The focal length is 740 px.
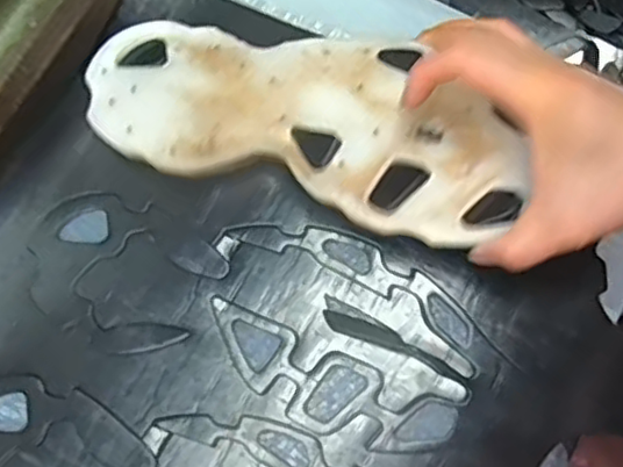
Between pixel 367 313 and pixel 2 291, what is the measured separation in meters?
0.191

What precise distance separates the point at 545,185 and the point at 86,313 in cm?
23.9

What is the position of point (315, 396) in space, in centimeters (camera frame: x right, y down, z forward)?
(0.2, 8.1, 38.3)

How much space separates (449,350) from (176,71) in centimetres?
20.4

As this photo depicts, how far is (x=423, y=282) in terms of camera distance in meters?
0.389

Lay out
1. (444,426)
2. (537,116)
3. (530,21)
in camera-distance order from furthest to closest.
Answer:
1. (530,21)
2. (444,426)
3. (537,116)

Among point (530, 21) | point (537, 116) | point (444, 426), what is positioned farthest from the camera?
point (530, 21)

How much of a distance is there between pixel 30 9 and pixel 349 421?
26.1cm

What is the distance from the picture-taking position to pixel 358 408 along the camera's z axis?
378mm

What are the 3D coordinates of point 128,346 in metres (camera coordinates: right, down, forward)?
(-0.093, 0.057, 0.390)

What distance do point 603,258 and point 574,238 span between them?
0.247 feet

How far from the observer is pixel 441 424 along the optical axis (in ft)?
1.219

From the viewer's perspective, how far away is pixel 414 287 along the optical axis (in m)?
0.389

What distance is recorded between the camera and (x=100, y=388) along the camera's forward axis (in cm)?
38.6

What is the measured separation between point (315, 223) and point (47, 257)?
0.472 feet

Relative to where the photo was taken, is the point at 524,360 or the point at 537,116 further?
the point at 524,360

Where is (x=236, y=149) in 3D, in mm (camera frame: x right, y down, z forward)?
(-38, -44, 380)

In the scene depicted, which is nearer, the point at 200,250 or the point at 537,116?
the point at 537,116

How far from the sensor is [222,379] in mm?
384

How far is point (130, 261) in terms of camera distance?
40.2 centimetres

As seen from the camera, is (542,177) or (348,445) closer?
(542,177)

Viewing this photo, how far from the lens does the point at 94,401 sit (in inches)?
15.15

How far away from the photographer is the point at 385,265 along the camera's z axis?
395 millimetres
